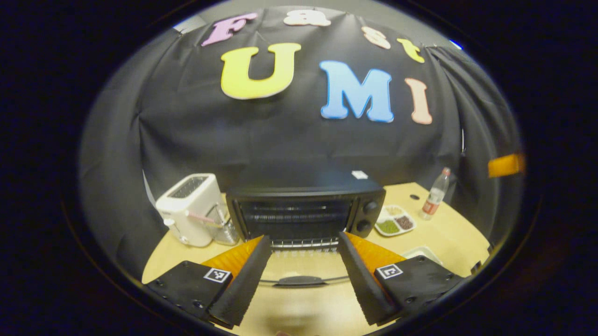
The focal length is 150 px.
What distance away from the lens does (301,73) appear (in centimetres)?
47.5

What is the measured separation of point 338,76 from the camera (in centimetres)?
48.6

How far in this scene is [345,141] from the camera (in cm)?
58.6

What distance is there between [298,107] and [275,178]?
34.8 centimetres

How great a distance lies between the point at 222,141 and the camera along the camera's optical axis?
54.3 cm

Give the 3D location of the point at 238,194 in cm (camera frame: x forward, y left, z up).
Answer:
(28.0, 12.3, -5.5)

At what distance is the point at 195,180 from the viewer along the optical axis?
0.416 metres

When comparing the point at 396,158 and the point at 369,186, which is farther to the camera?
the point at 396,158

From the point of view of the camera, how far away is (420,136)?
22.79 inches

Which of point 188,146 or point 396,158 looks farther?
point 396,158

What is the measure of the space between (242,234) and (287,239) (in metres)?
0.120

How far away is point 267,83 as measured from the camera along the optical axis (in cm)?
47.3

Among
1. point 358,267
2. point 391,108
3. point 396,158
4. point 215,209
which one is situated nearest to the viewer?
point 358,267

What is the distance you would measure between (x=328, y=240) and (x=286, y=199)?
19.1 cm

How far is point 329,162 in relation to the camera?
476 millimetres

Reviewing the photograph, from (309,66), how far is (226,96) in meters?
0.362

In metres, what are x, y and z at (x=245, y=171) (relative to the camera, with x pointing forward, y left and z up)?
(0.406, 0.152, -0.002)

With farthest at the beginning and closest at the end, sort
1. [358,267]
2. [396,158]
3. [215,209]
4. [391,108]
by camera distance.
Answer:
1. [396,158]
2. [391,108]
3. [215,209]
4. [358,267]

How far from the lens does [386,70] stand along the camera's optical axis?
463 mm

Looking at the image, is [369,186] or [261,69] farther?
[261,69]

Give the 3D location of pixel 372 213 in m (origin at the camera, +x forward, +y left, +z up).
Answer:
(0.293, -0.163, -0.108)

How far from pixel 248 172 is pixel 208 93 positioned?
1.444 ft

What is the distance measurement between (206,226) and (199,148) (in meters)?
0.404
